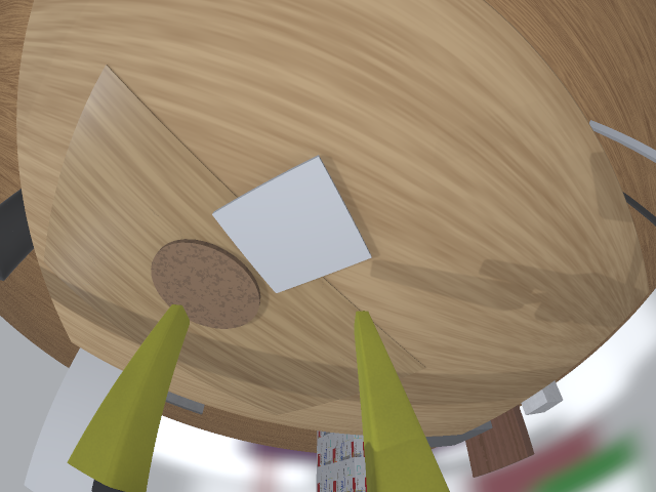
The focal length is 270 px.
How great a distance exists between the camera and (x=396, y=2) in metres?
0.083

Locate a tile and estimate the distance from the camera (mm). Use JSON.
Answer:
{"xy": [294, 227], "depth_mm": 148}

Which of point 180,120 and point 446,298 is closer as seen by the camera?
point 180,120

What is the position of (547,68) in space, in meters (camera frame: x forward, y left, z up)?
(0.091, -0.121, 0.098)

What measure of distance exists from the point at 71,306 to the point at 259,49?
0.336m

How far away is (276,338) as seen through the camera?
21.4 cm

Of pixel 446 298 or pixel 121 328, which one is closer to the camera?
pixel 446 298

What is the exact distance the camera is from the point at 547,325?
0.733ft

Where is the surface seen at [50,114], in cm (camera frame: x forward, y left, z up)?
(9.7, 18.8, 8.9)

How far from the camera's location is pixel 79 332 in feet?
0.800

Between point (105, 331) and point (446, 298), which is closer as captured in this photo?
point (446, 298)

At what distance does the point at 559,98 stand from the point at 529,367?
1.154 ft

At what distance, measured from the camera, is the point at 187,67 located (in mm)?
99

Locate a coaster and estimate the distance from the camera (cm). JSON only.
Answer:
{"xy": [206, 283], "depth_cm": 17.2}

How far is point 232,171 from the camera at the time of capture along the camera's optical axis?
0.435 ft

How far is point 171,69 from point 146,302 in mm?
185

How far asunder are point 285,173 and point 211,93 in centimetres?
5.6

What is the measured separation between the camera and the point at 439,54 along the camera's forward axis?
97 mm

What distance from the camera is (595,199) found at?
13.5 cm
